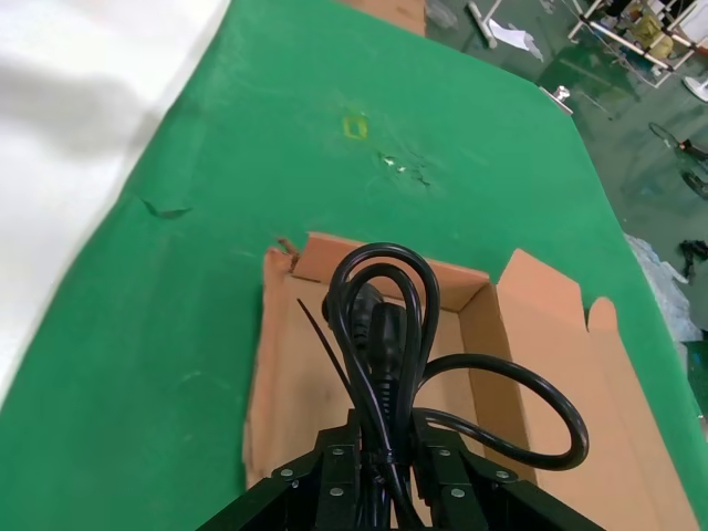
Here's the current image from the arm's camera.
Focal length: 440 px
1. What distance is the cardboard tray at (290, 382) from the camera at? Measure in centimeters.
33 centimeters
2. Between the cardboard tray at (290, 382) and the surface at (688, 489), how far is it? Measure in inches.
16 inches
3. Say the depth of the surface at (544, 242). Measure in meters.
0.56 meters
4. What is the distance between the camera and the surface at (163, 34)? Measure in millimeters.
490 millimeters
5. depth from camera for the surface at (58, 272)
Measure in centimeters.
31 centimeters
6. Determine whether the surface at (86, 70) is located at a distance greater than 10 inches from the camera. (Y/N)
Y
